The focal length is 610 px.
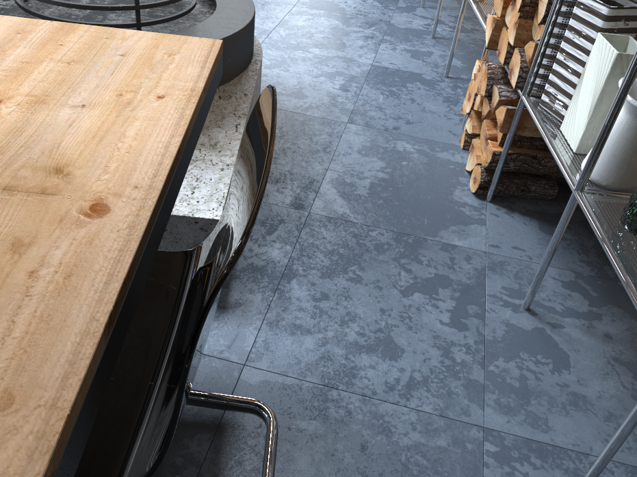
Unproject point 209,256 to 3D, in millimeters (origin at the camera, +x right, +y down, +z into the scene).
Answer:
(-197, 33, 1089)

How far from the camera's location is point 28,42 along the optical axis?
3.83ft

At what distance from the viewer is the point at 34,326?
615 mm

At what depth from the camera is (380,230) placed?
203 centimetres

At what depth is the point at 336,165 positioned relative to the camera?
233cm

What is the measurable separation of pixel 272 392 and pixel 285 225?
0.67 metres

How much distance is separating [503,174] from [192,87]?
1.46 meters

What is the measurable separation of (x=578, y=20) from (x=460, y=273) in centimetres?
80

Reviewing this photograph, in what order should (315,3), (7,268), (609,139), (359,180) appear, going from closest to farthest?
(7,268) → (609,139) → (359,180) → (315,3)

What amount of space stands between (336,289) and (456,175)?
0.85 metres

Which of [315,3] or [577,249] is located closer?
[577,249]

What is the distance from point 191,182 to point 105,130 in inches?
29.8

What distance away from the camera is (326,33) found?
345 centimetres

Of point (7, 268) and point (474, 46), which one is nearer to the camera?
point (7, 268)

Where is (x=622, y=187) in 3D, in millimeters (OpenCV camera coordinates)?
(768, -128, 1549)

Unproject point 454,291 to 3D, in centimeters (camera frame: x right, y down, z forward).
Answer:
(41, 16, 183)

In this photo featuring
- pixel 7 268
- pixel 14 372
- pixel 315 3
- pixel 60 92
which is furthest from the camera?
pixel 315 3

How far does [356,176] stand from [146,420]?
1543 millimetres

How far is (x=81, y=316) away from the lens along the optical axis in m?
0.63

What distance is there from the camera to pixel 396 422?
1.44 meters

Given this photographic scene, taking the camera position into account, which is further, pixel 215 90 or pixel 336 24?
pixel 336 24

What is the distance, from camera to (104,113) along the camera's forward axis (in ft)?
3.21

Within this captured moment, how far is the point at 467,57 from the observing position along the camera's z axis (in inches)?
134
